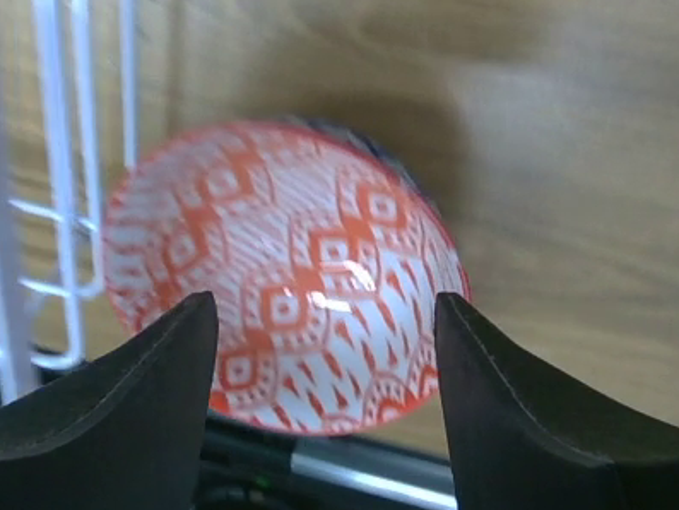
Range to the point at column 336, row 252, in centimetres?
22.5 centimetres

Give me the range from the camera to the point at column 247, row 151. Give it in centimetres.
19.8 centimetres

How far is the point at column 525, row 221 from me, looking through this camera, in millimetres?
240 millimetres

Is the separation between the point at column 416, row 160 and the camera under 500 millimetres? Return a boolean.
True

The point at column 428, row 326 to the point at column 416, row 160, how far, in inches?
2.3 inches

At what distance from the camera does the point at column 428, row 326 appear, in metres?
0.220 metres

